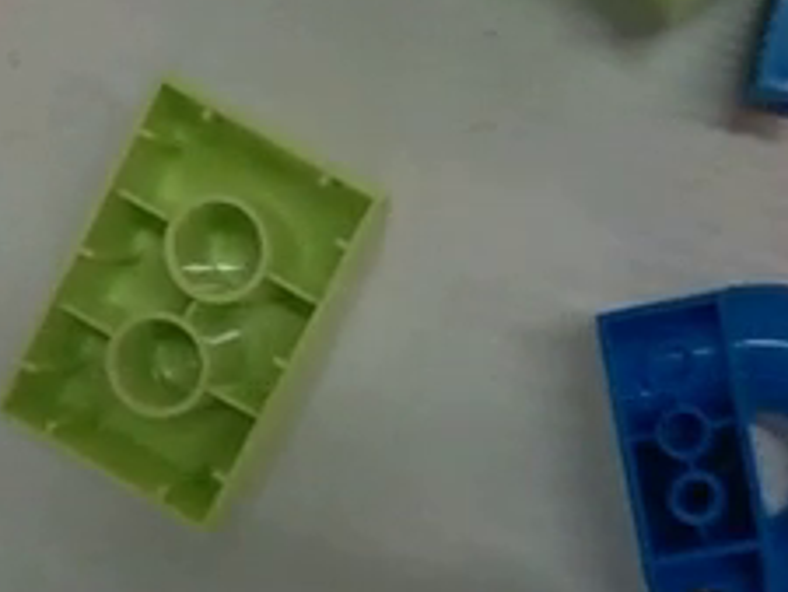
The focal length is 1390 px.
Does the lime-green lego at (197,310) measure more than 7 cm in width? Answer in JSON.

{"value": false}

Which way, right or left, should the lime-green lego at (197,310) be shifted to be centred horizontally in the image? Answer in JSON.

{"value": "right"}

